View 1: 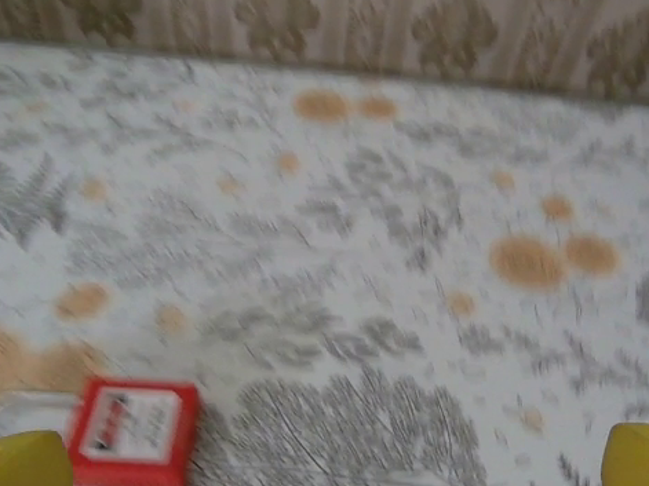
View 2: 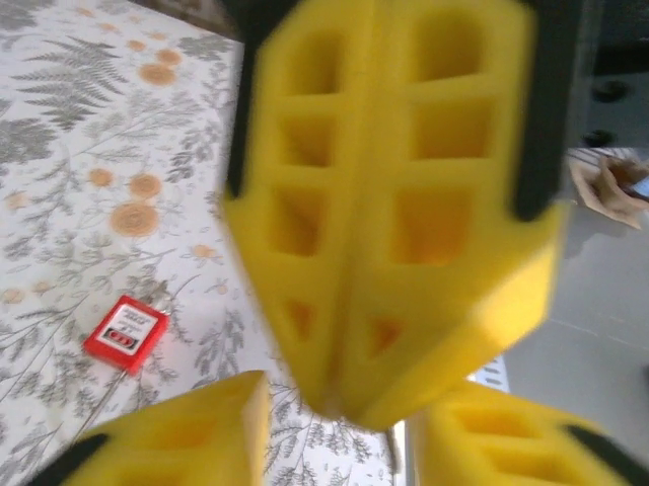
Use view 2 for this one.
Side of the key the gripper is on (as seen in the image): right
